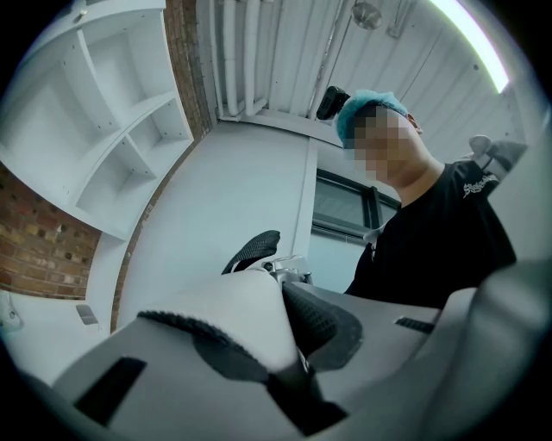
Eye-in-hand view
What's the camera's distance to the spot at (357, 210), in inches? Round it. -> It's 60 inches away.
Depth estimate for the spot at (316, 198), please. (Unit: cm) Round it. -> The depth is 148 centimeters.
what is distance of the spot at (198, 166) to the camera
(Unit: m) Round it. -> Roughly 0.96 meters from the viewpoint.
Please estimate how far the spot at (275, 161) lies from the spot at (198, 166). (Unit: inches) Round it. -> It's about 26 inches.
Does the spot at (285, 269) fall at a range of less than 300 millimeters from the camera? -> Yep.
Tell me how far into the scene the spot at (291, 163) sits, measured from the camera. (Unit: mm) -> The camera is 1102 millimeters from the spot at (291, 163).
